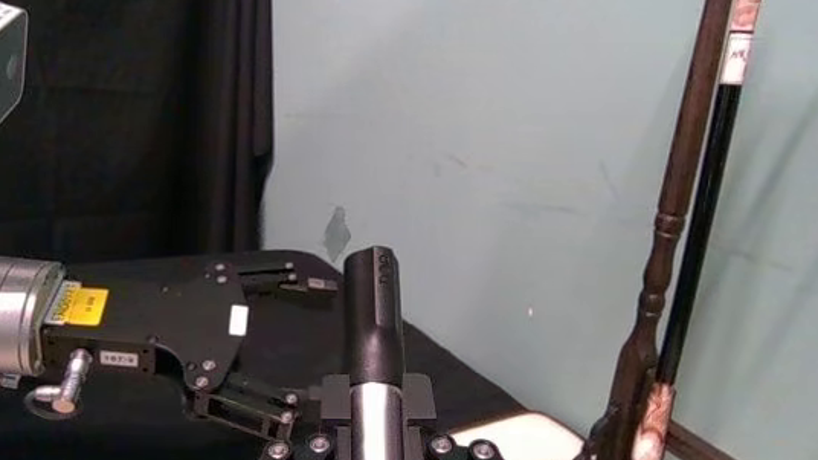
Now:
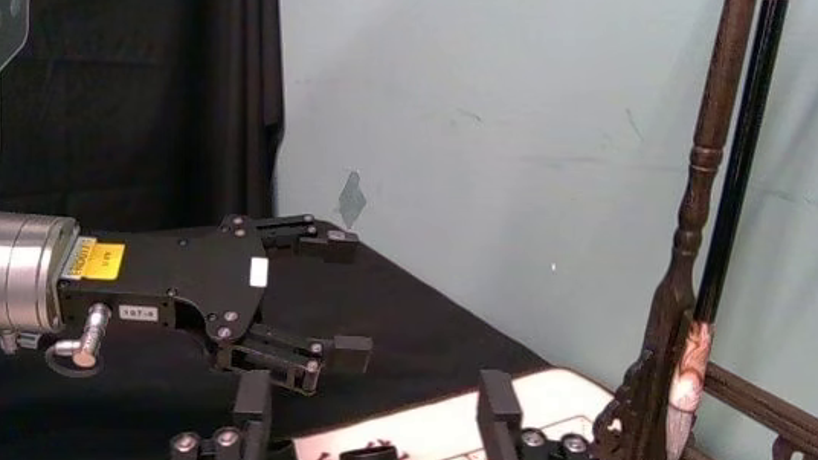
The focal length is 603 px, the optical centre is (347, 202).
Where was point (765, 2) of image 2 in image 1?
[721, 86]
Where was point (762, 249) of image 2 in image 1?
[727, 307]
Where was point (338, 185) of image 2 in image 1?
[323, 219]
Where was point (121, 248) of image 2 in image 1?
[104, 293]
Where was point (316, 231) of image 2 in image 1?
[296, 278]
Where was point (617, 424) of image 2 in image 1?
out of view
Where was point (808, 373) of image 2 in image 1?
[769, 429]
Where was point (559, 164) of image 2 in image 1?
[537, 211]
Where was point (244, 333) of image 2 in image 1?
[222, 383]
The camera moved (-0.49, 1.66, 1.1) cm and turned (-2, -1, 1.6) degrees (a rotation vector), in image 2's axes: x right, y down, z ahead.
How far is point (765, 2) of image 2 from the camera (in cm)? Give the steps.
In image 1: (721, 86)
Lens distortion: small
Corrected for the turn = (721, 86) rotated by (2, 1, -1.6) degrees = (735, 52)
Shift in y = 52 - 2 = 50 px
Pixels from centre = 52 - 202 = -150 px
Depth = (focal length × move down - pixels from centre × move ahead) / shift = (603 × 1.66 - (-150) × 1.1) / 50 = (1000.98 - (-165)) / 50 = 1165.98 / 50 = 23.3 cm
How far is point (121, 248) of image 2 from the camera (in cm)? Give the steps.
In image 1: (104, 293)
Lens distortion: small
Corrected for the turn = (104, 293) rotated by (2, 1, -1.6) degrees = (120, 278)
Shift in y = 278 - 248 = 30 px
Pixels from centre = 278 - 202 = 76 px
Depth = (focal length × move down - pixels from centre × move ahead) / shift = (603 × 1.66 - 76 × 1.1) / 30 = (1000.98 - 83.6) / 30 = 917.38 / 30 = 30.6 cm
